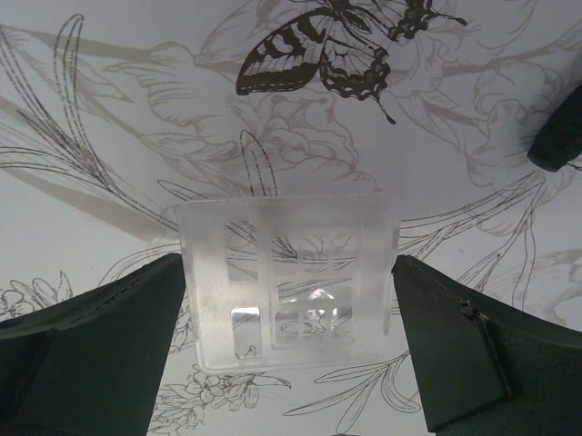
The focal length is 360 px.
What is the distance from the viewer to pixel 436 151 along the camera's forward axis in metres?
0.156

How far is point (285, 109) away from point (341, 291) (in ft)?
0.297

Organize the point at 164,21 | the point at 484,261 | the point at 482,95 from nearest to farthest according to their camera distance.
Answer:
the point at 164,21
the point at 482,95
the point at 484,261

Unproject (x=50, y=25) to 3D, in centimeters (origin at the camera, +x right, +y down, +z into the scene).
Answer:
(-8.7, -7.0, 12.6)

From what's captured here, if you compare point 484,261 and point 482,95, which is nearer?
point 482,95

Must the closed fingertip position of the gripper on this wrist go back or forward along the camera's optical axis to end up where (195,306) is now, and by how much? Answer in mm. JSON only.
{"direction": "forward", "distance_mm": 23}

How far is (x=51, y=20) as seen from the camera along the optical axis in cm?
12.6

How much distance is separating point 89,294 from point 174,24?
9.9cm

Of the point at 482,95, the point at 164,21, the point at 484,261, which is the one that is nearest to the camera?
the point at 164,21

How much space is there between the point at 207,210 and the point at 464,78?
121 millimetres

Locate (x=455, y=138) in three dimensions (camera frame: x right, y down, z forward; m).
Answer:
(0.070, -0.036, 0.155)

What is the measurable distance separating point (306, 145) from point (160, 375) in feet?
0.339

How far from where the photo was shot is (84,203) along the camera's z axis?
151 millimetres

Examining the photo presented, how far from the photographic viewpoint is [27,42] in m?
0.128

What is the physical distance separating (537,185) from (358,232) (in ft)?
0.288

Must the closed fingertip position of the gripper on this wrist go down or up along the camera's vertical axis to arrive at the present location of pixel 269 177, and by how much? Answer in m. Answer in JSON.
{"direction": "up", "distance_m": 0.036}

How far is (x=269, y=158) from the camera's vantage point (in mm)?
151

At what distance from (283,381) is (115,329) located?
12.9cm

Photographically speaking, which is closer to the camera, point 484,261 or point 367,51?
point 367,51

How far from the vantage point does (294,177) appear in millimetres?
155

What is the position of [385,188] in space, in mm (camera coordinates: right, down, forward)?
(41, -14, 161)

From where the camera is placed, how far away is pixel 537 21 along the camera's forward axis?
14.0 cm

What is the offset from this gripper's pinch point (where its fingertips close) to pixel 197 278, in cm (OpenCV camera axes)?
(-3.9, 0.9, 1.8)

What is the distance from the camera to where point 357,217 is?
6.43 inches

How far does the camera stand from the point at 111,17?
127mm

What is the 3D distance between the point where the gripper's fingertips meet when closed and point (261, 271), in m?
0.024

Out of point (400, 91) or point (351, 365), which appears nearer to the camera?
point (400, 91)
